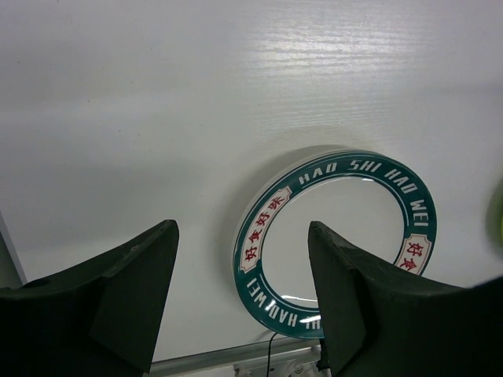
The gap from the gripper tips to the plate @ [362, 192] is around 170 mm.
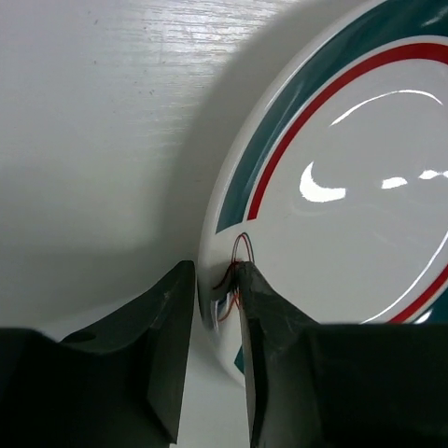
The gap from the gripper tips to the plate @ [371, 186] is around 80 mm.
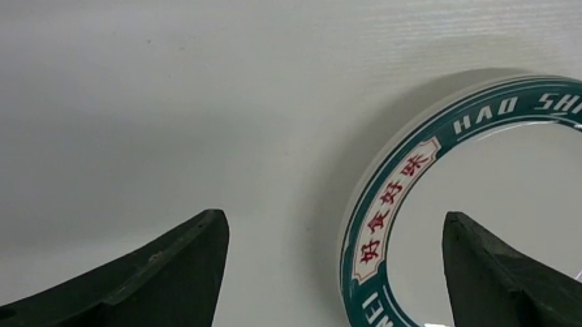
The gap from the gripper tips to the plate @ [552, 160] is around 177 mm.
